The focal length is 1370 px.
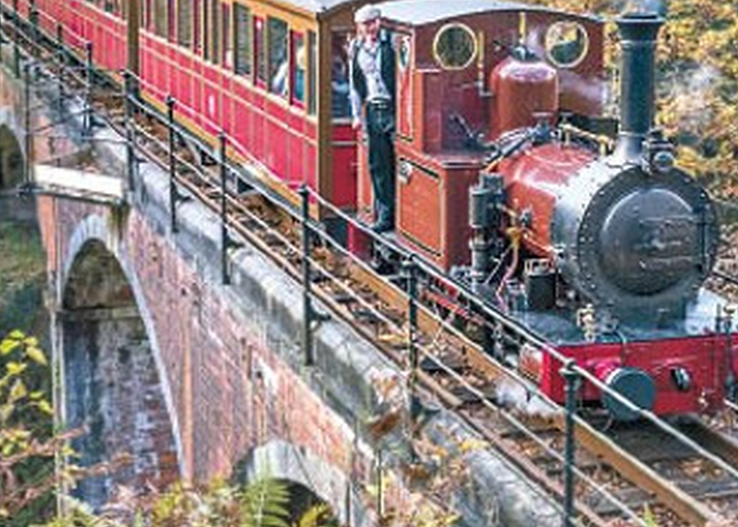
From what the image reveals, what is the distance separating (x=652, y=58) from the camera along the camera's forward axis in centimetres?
781

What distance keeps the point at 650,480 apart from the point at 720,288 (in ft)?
29.2

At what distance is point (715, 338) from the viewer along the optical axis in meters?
8.11

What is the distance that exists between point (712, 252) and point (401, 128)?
8.30 feet

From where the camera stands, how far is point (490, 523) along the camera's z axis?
6791mm

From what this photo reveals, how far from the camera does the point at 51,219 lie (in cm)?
1804

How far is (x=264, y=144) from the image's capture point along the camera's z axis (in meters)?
12.5

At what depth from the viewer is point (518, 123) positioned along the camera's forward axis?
9.29 m

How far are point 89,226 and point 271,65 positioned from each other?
14.7 ft

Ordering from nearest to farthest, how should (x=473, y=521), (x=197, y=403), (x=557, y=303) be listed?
1. (x=473, y=521)
2. (x=557, y=303)
3. (x=197, y=403)

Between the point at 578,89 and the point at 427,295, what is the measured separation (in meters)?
1.87

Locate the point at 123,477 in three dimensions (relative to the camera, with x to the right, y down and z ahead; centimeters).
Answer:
(-292, 255, 1674)

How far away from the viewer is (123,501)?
5.77 meters

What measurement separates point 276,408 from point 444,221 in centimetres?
187

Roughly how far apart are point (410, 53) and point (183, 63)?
6.30 metres

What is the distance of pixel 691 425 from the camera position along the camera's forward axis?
27.7ft

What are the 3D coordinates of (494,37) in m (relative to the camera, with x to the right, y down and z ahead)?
(0.87, -1.57, 9.45)

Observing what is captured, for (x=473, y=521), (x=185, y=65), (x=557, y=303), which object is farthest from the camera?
(x=185, y=65)

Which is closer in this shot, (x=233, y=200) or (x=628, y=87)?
(x=628, y=87)

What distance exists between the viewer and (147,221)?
13.3 metres

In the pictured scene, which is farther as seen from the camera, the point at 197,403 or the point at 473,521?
the point at 197,403

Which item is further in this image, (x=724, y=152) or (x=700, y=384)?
(x=724, y=152)

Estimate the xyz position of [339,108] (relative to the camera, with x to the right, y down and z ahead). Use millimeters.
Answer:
(-240, -1238, 10966)
